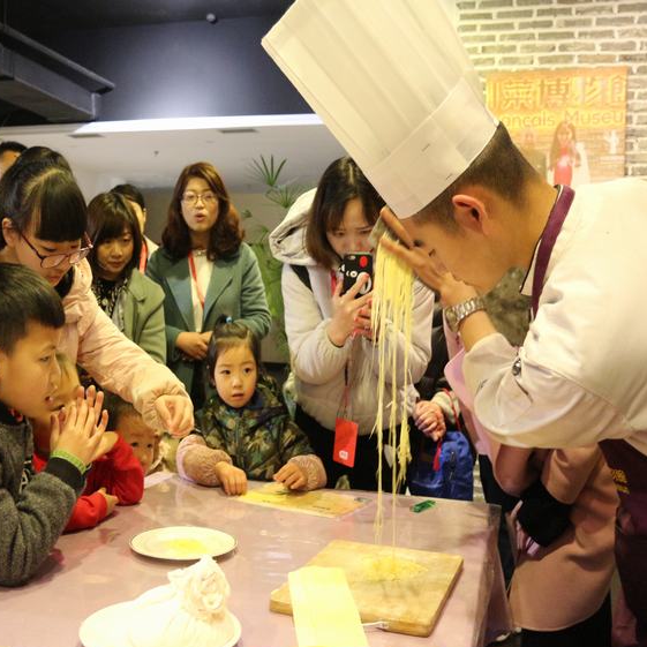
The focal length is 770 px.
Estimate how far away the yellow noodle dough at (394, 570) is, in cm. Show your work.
Opposite edges: (357, 569), (423, 566)
Physical span ≈ 13.3 cm
Span in the image = √((423 - 357)² + (569 - 566)²) = 66 px
Distance from the camera = focal length · physical span / span in the image = 770 · 13.3 / 66 = 155.2 cm
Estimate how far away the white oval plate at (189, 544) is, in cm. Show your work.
Opposite edges: (130, 544), (236, 544)
Physical span ≈ 23.0 cm
Span in the image = 236 - 130 = 106 px
Distance from the camera = focal length · physical span / span in the image = 770 · 23.0 / 106 = 167.1 cm
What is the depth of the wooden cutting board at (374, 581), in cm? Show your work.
Opposite edges: (273, 591), (439, 619)
Physical span ≈ 31.7 cm
Span in the image = √((439 - 273)² + (619 - 591)²) = 168 px
Distance from the camera = focal length · physical span / span in the image = 770 · 31.7 / 168 = 145.3 cm
